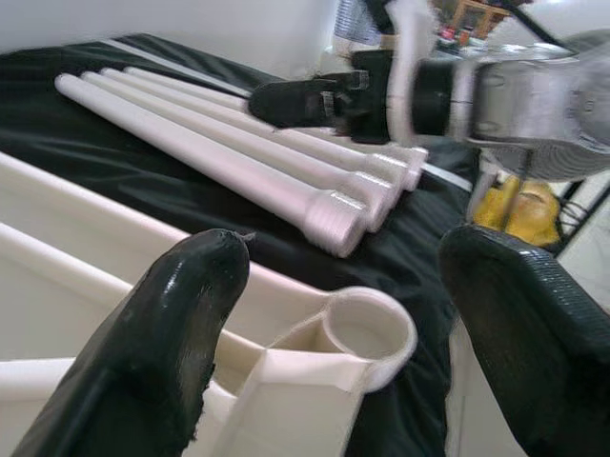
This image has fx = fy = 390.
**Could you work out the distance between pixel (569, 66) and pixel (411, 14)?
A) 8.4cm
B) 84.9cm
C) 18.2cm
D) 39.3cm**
A

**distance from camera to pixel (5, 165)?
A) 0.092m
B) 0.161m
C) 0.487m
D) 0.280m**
D

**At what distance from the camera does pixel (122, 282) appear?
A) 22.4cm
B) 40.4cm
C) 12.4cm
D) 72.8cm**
A

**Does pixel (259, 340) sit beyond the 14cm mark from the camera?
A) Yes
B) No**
A

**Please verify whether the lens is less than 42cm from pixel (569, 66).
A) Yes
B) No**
A

